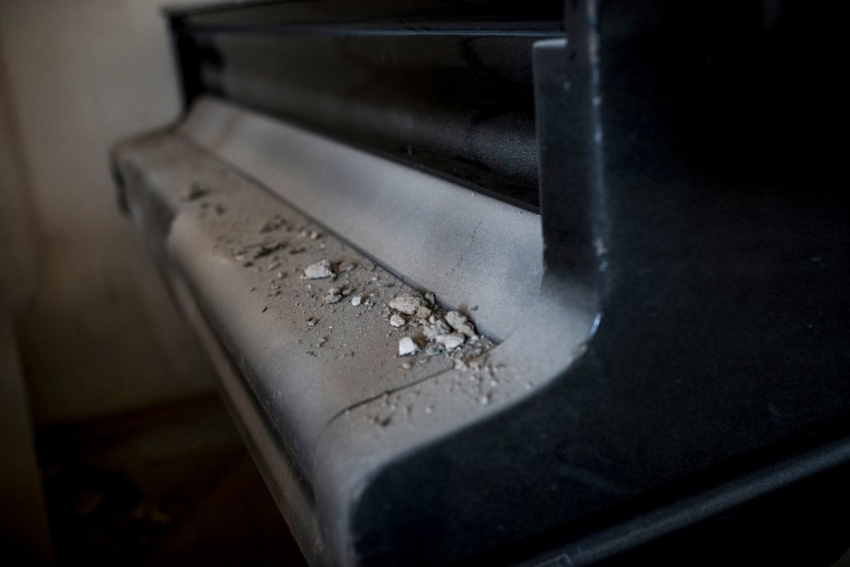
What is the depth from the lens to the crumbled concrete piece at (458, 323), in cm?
80.6
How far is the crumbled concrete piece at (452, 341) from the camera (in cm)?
77.3
